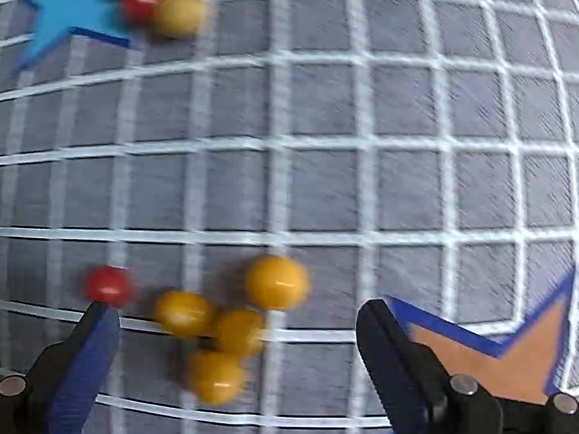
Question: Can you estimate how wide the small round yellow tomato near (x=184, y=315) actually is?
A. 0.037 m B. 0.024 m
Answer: B

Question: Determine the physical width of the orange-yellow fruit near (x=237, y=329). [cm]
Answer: 2.0 cm

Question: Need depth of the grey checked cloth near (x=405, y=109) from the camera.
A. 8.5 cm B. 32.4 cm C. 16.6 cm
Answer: C

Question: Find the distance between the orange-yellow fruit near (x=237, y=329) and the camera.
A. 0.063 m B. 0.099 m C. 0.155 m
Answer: C

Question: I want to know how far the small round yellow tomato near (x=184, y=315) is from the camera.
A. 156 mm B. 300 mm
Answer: A

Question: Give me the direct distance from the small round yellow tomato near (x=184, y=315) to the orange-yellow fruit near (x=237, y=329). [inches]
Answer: 0.9 in

